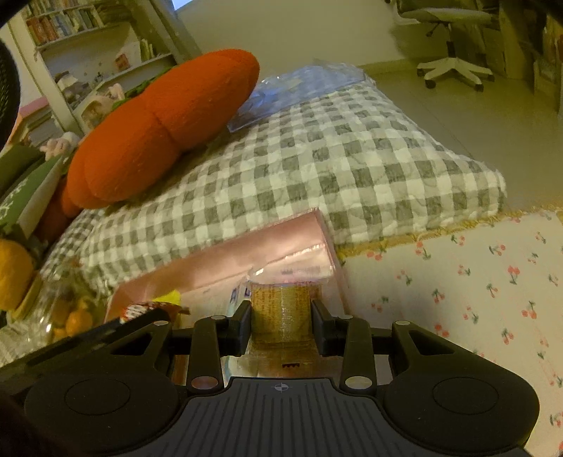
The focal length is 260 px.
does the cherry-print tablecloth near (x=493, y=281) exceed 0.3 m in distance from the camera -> Nope.
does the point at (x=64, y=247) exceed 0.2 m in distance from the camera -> Yep.
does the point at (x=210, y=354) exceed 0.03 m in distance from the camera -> Yep.
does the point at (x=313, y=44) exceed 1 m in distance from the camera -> Yep.
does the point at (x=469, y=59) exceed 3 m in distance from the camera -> Nope.
